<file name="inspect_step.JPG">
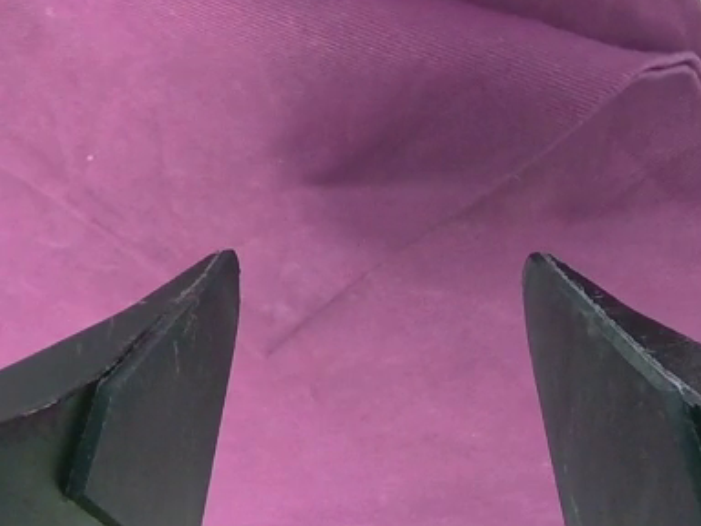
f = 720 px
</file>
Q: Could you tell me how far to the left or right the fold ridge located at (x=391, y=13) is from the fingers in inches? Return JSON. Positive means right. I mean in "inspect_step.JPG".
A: {"right_in": 0.1}
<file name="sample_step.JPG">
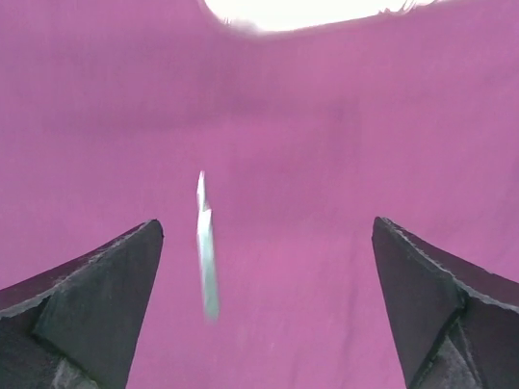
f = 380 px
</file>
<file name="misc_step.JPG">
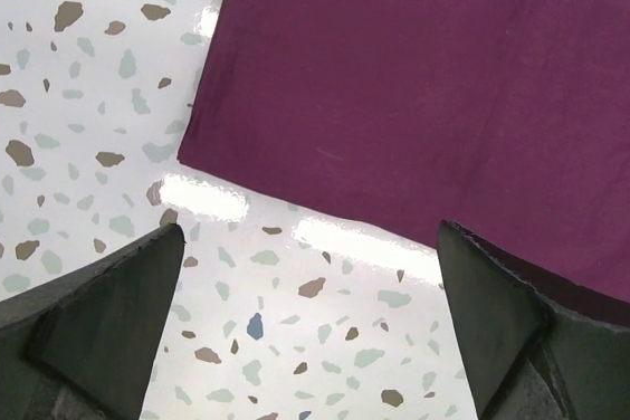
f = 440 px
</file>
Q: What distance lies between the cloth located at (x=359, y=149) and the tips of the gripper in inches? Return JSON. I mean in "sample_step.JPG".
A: {"value_in": 5.4}
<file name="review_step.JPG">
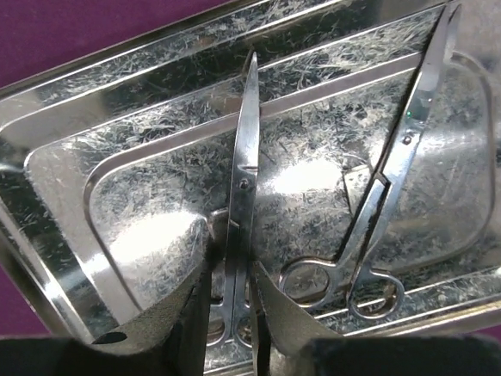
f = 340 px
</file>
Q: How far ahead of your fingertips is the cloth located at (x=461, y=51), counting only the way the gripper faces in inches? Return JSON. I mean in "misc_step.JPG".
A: {"value_in": 6.8}
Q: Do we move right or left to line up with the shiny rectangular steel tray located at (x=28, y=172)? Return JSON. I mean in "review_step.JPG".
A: {"value": "left"}
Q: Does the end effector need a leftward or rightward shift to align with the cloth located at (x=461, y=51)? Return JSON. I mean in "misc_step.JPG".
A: {"value": "right"}
